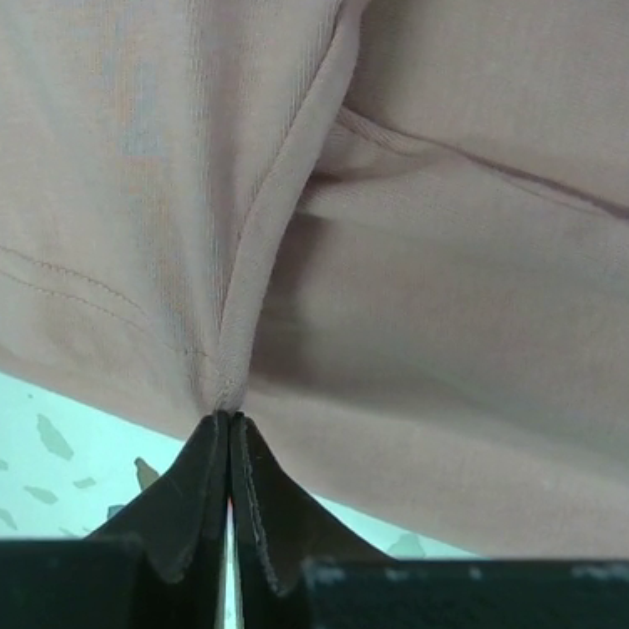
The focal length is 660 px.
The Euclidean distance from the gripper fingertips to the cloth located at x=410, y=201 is 6 centimeters.
